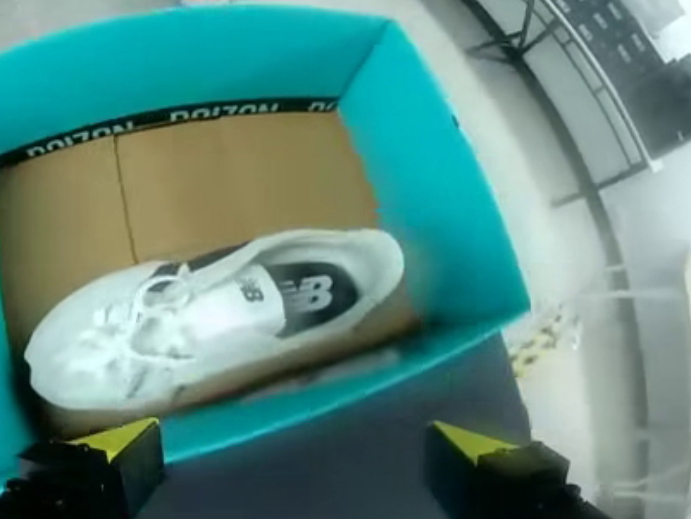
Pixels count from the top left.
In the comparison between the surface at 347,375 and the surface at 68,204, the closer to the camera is the surface at 347,375.
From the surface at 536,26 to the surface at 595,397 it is two hundred fifty-five centimetres.
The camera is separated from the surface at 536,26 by two hundred one centimetres.
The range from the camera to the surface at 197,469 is twenty-six centimetres.
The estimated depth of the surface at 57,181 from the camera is twenty-six centimetres.
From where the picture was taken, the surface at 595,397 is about one hundred seventy-eight centimetres away.
